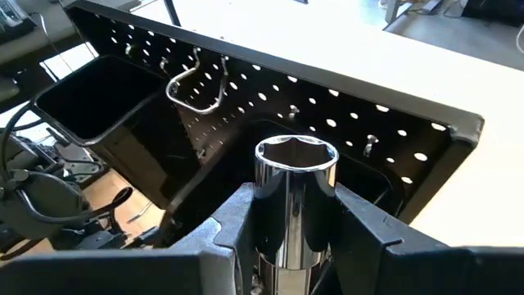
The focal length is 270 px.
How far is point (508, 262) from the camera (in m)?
0.035
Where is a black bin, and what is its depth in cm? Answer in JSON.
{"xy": [108, 107], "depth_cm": 25.3}
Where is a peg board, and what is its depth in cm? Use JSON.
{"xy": [426, 132], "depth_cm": 11.0}
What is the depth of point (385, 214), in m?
0.075
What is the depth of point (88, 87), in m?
0.239
